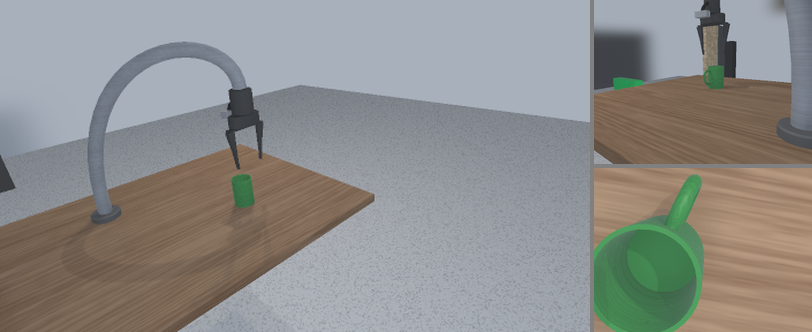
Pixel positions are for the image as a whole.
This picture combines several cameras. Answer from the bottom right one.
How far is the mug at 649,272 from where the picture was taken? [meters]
0.286
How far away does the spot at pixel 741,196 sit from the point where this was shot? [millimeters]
279
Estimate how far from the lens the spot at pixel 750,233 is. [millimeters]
284
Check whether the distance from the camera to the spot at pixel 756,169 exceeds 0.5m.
no
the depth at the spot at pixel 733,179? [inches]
10.9
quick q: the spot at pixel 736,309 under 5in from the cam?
no
